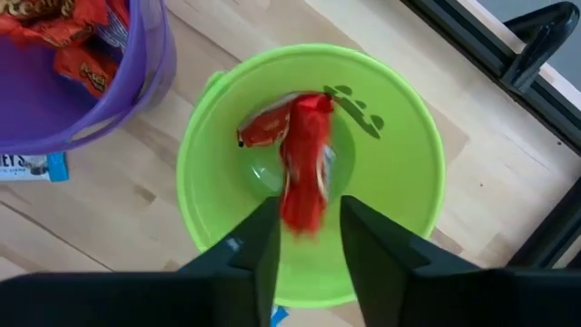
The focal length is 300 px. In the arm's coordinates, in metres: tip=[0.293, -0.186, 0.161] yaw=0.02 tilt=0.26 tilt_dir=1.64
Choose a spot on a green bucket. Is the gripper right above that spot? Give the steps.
Green bucket: pixel (388, 167)
Going straight down, the gripper lands at: (302, 165)
Error right in the picture ~ 0.059 m
Error up in the picture ~ 0.005 m
Picture right, in the arm's axes = (cos(yaw), sin(yaw)) = (cos(0.02), sin(0.02)) = (1.000, 0.020)
Picture up, in the arm's axes = (-sin(yaw), cos(yaw)) = (-0.020, 1.000)
Move = error right * picture right + error up * picture up = 0.059 * (1.000, 0.020) + 0.005 * (-0.020, 1.000) = (0.059, 0.006) m
New position = tip + move = (0.293, -0.186) + (0.059, 0.006) = (0.352, -0.180) m
Distance to move = sqrt(0.059**2 + 0.006**2) = 0.059 m
Lined up (within 0.02 m)? 0.059 >= 0.02, so no
